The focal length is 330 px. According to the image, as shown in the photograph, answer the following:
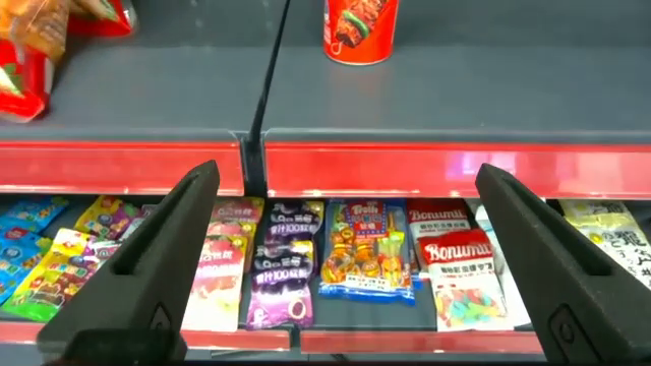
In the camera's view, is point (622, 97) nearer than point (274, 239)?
Yes

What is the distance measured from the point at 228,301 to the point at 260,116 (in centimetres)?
40.9

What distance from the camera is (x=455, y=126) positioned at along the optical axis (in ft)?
0.766

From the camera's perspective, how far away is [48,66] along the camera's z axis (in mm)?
282

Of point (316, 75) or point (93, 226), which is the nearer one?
point (316, 75)

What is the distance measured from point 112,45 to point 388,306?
1.732 feet

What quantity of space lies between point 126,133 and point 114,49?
15.3cm

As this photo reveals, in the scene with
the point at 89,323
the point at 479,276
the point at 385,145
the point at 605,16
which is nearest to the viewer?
the point at 89,323

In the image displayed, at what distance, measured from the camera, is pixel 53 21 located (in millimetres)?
294

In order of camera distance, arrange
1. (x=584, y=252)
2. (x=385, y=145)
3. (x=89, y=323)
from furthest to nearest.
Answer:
(x=385, y=145)
(x=584, y=252)
(x=89, y=323)

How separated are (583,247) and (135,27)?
1.430 feet

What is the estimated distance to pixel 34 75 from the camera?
10.41 inches

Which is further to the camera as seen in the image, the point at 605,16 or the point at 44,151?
the point at 605,16

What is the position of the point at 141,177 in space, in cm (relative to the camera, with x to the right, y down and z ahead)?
(-13.7, -1.0, 24.8)

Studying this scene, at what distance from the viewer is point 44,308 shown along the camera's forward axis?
1.808 ft

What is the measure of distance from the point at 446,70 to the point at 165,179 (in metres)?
0.248

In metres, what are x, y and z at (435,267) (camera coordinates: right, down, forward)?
(0.191, 0.133, 0.577)

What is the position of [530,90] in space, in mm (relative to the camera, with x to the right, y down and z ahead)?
(165, -81, 266)

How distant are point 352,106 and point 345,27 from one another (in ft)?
0.255

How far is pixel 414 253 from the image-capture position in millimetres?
622

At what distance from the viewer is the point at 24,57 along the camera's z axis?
10.47 inches

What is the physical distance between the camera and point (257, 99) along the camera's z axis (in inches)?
10.38

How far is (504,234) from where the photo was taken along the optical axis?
111mm
